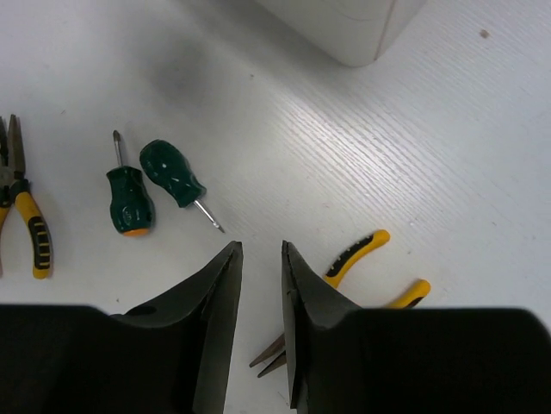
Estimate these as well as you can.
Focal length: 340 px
Who's closer to the camera, the spot at [355, 26] or the screwdrivers @ [128, 203]? Return JSON.
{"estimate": "spot at [355, 26]"}
How far off is the spot at [185, 25] from whoever took this picture? (Unit: cm) A rough figure will do. Return JSON.
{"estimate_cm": 30}
Can you tell how far the spot at [289, 234] is from the camera? (Unit: cm) A rough figure will do. Return JSON.
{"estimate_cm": 29}
Find the depth of the spot at [506, 387]. (Unit: cm) A rough figure will do. Return JSON.
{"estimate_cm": 3}
Along the viewing direction, how far away is the spot at [350, 241]? (Unit: cm) A rough figure will do. Return JSON.
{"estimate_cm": 28}
